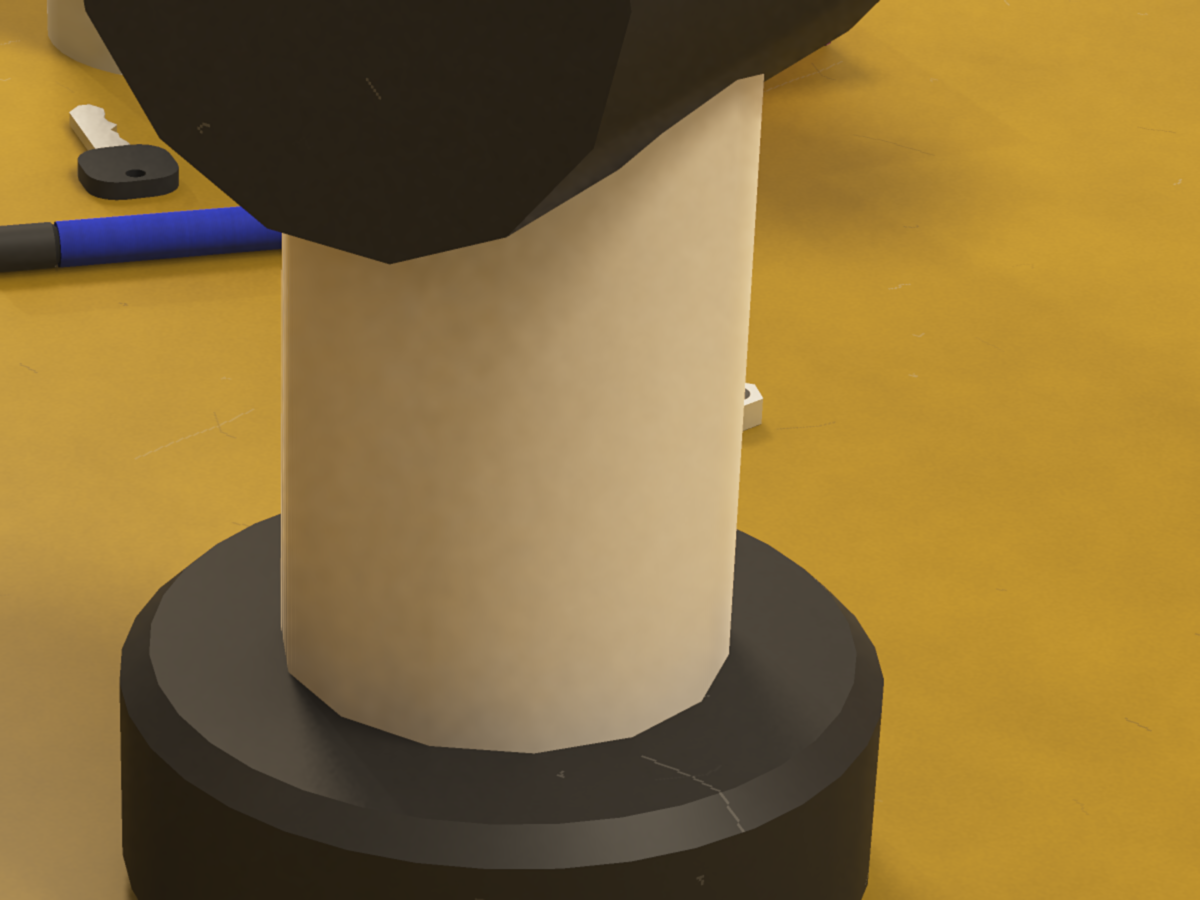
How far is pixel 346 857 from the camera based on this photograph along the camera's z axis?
490mm

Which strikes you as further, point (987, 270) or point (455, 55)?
point (987, 270)

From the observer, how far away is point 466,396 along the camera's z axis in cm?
48.3

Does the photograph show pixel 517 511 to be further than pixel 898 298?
No

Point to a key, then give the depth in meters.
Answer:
(119, 160), 0.760 meters

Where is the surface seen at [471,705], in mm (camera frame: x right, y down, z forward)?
(-16, 33, 502)

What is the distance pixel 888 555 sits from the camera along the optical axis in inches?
24.93

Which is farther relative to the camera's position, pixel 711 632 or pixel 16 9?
pixel 16 9

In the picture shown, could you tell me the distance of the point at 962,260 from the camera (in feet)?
2.434

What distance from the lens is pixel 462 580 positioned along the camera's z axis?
1.622 ft

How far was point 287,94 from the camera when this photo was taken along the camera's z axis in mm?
461

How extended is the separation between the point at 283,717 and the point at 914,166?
0.306 meters

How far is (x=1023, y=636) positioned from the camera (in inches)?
24.04

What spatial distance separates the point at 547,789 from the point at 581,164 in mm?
91

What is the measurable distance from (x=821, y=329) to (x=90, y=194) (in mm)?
147

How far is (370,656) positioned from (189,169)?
0.280 m

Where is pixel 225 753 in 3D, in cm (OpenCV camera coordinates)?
(-4.8, 3.9, 50.2)

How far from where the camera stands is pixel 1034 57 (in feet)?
2.763
